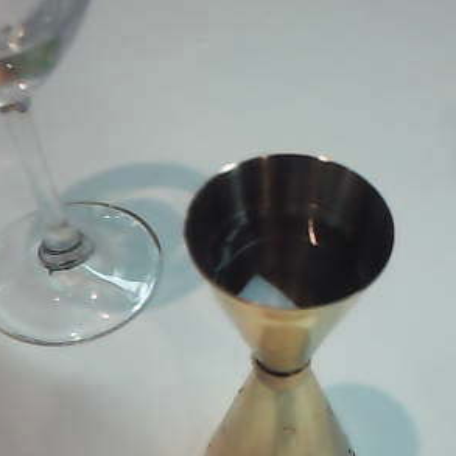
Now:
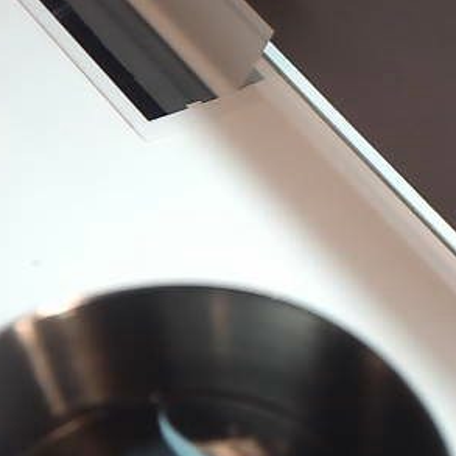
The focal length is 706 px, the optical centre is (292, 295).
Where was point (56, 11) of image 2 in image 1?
out of view
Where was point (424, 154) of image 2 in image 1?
out of view
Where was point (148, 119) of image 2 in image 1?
out of view
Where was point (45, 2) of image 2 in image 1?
out of view
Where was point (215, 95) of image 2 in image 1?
out of view
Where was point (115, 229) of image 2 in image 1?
out of view
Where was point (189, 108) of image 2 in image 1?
out of view
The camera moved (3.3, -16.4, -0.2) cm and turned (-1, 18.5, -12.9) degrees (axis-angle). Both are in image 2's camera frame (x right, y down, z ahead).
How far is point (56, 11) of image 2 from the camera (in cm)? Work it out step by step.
Match in image 1: out of view, so can't triangulate
Estimated depth ≈ 49.9 cm
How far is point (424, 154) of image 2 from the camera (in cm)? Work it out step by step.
Match in image 1: out of view, so can't triangulate
Estimated depth ≈ 49.6 cm
